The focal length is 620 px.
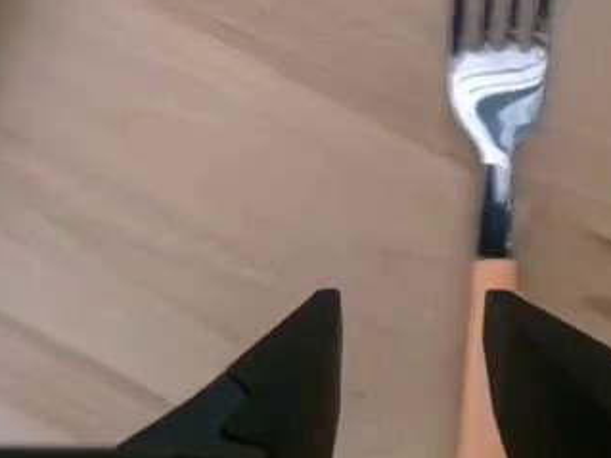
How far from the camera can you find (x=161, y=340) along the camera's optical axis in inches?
6.65

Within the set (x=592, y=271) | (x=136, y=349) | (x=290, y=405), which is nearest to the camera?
(x=290, y=405)

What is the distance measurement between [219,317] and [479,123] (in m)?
0.08

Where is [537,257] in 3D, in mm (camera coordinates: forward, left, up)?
(147, -56, -7)

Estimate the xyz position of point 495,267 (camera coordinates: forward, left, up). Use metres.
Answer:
(0.148, -0.046, -0.009)

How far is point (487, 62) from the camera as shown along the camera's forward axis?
0.14m

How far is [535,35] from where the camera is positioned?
0.14 meters

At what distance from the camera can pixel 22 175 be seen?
0.17 m

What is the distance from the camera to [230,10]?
14.8 cm

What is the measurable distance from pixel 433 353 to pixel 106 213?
0.09m

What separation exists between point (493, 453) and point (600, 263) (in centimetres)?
5.6

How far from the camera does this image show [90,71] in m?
0.16

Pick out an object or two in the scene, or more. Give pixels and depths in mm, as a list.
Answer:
- fork (497, 75): 140 mm

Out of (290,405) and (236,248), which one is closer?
(290,405)

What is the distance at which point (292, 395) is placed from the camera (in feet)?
0.22

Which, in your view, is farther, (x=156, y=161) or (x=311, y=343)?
(x=156, y=161)

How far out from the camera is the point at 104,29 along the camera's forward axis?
0.15 meters

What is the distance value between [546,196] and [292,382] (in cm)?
9.8
